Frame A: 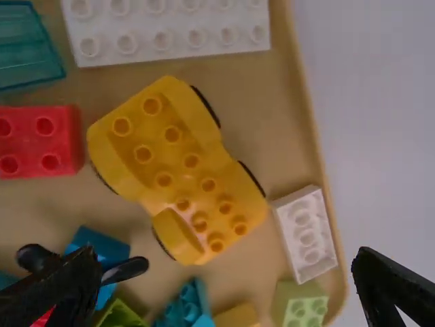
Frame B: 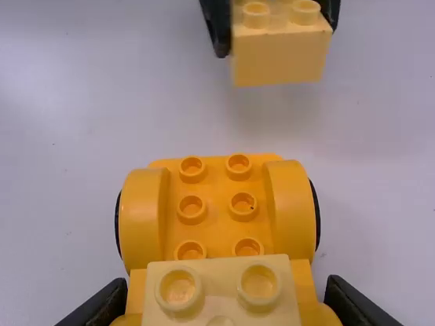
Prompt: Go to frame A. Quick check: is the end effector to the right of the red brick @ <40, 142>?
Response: Yes.

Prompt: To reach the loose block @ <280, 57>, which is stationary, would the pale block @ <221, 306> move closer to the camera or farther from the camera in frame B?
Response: Farther.

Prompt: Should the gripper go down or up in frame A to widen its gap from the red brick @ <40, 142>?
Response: Down.

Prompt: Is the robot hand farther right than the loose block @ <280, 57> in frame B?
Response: No.

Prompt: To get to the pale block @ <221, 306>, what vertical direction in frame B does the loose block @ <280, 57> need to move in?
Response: Down.

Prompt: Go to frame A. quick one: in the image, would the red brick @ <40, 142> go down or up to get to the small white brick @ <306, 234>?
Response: Down.

